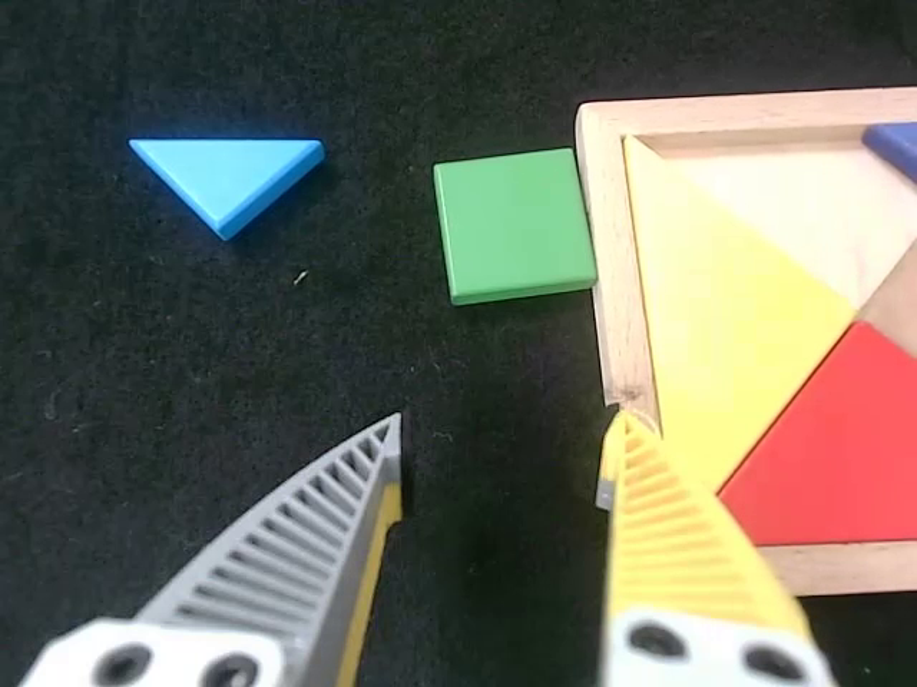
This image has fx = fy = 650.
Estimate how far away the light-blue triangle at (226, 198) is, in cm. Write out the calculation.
Actual size: about 2.5 cm
Endpoints: (226, 139), (226, 239)
Size in pixels = 239 - 139 = 100 px
Depth = focal length * actual size / size in pixels = 650 * 2.5 / 100 = 16.2 cm
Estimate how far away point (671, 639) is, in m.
0.072
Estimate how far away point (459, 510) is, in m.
0.148
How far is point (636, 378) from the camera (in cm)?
15.1
